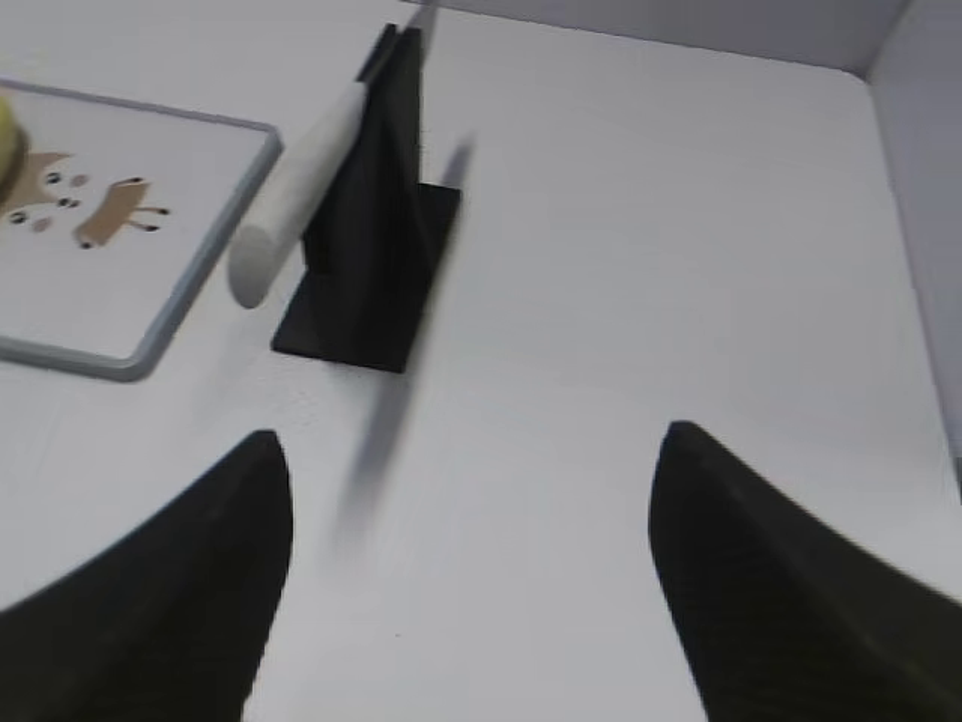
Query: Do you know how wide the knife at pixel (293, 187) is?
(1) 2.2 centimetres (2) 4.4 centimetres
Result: (1) 2.2 centimetres
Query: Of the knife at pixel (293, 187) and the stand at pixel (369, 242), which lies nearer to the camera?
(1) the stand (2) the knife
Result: (2) the knife
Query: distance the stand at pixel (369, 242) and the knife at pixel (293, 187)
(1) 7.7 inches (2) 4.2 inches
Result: (2) 4.2 inches
